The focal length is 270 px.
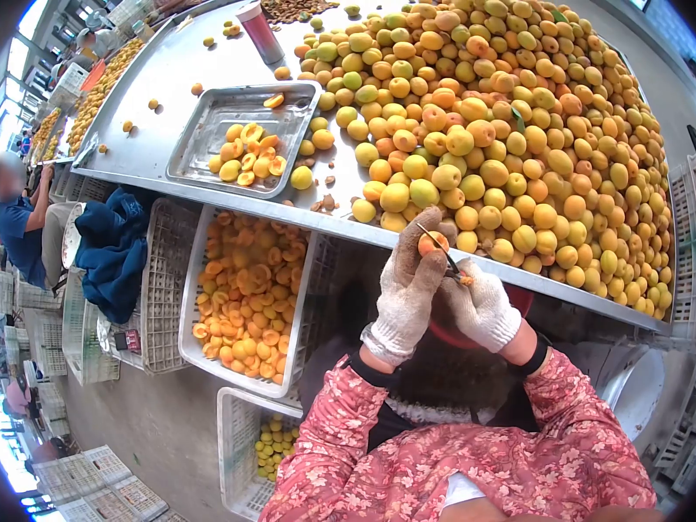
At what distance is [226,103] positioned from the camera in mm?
521

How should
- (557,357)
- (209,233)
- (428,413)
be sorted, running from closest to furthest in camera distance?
(557,357) < (428,413) < (209,233)

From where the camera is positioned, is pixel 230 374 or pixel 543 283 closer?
pixel 543 283

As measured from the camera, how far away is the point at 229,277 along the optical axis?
674 mm

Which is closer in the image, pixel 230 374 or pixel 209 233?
pixel 230 374

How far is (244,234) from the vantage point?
2.188ft

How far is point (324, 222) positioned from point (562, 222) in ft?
1.258

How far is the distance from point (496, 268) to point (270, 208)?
36.4 cm

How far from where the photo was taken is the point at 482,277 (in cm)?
26.7

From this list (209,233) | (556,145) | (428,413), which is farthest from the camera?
(209,233)

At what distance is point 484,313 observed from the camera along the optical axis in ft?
0.857

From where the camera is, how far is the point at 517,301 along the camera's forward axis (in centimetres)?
48.6

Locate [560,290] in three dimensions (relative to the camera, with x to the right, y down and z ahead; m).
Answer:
(0.334, 0.047, 0.319)

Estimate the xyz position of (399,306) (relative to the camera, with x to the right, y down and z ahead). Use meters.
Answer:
(0.053, 0.046, 0.267)

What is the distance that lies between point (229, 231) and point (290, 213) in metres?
0.392

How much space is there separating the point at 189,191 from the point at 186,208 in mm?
340

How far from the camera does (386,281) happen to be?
0.284m

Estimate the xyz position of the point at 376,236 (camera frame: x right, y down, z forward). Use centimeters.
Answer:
(4.0, -3.6, 38.1)

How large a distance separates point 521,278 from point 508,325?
0.366 feet

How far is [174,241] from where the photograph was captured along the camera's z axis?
2.262ft

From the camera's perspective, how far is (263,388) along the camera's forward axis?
0.545 m

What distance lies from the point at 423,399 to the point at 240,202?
0.693 meters
